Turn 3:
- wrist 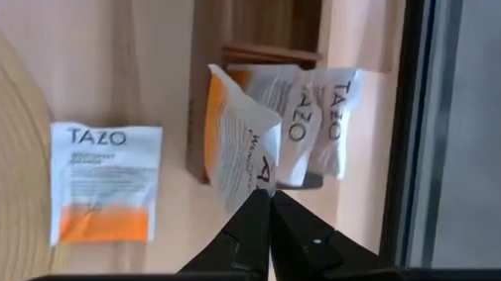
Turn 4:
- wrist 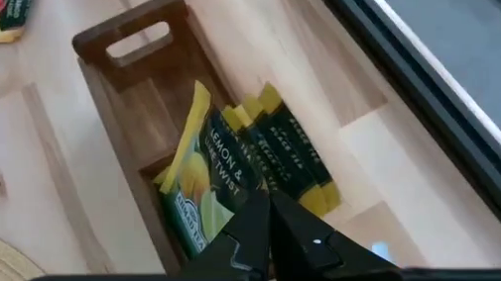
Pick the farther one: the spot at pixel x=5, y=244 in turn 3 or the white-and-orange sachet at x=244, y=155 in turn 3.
spot at pixel x=5, y=244 in turn 3
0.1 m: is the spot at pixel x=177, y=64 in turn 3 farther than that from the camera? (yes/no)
yes
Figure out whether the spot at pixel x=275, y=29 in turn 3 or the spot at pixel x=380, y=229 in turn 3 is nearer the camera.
spot at pixel x=275, y=29 in turn 3
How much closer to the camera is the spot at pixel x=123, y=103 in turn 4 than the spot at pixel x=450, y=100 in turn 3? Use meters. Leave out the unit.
0.090
